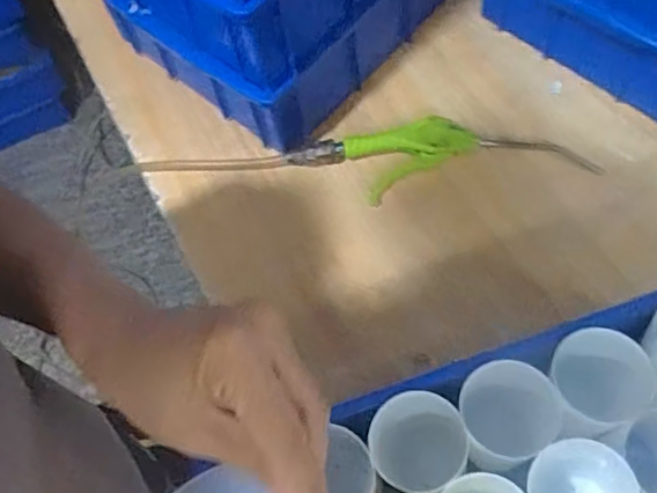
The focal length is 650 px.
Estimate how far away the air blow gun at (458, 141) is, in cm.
60.7
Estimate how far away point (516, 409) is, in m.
0.432
